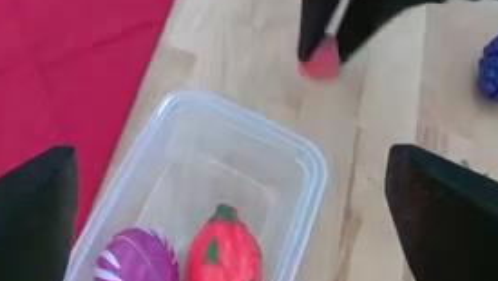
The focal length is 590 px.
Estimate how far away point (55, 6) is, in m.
0.491
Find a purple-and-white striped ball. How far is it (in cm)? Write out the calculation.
Position in the image: (136, 267)
Opposite edges: (95, 278), (178, 278)
Size in pixels = 178 − 95 = 83 px
Physical size ≈ 5.0 cm
Distance = focal length × physical size ÷ size in pixels = 590 × 5.0 ÷ 83 = 35.5 cm
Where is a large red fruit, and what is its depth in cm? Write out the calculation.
Position in the image: (225, 260)
Opposite edges: (188, 267), (262, 273)
Size in pixels = √((262 − 188)² + (273 − 267)²) = 74 px
Physical size ≈ 4.5 cm
Distance = focal length × physical size ÷ size in pixels = 590 × 4.5 ÷ 74 = 35.9 cm
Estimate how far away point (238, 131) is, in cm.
44.9
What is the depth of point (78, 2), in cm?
49.5
